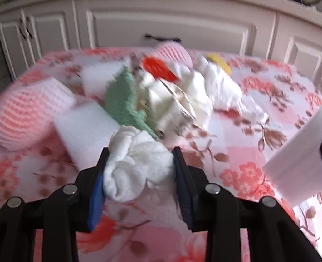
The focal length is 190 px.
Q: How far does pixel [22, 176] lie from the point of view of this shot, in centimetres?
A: 19.3 cm
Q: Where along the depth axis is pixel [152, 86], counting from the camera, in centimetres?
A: 23.0 cm
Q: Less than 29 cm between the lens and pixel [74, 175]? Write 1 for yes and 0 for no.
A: 1
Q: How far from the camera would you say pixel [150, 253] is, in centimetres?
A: 15.3 cm
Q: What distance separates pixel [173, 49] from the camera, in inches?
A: 13.2 in
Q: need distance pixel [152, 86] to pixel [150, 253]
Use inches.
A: 7.3 in
